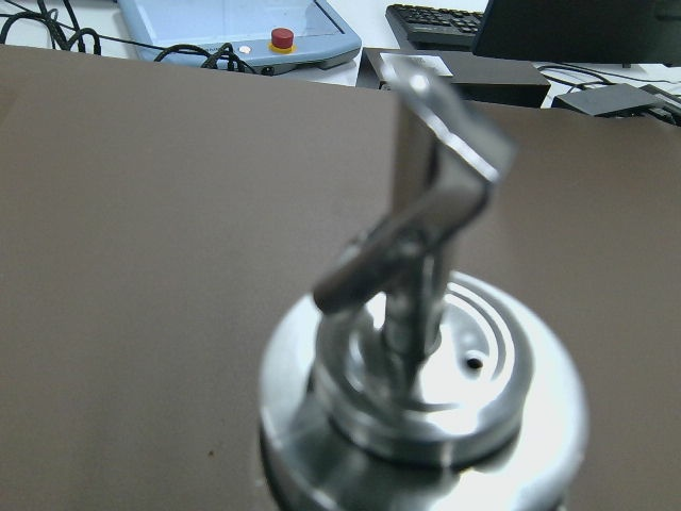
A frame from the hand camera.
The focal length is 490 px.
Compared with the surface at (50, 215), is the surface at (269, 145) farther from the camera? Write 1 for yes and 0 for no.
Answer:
1
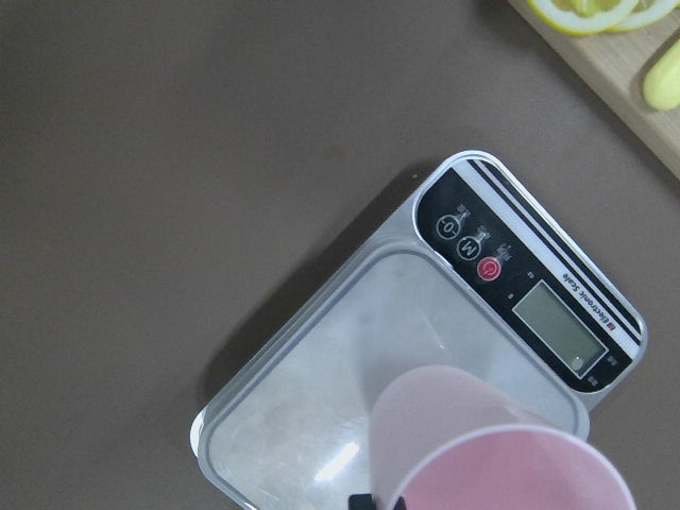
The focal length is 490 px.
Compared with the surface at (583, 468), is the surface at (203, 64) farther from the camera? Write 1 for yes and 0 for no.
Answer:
1
